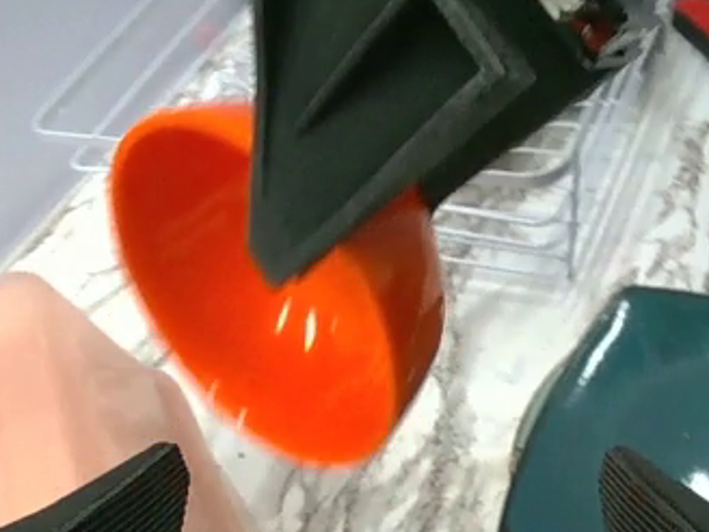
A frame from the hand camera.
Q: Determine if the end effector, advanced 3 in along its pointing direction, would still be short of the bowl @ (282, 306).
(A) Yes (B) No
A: A
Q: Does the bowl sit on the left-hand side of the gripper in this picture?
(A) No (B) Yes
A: B
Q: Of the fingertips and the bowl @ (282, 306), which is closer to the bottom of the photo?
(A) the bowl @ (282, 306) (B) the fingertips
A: B
